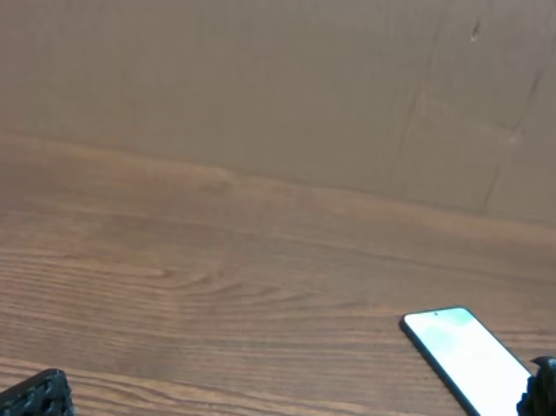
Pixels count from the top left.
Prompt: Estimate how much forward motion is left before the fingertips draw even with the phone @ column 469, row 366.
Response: 19.8 cm

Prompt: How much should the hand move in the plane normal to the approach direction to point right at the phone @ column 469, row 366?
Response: right by 14.6 cm, down by 17.3 cm

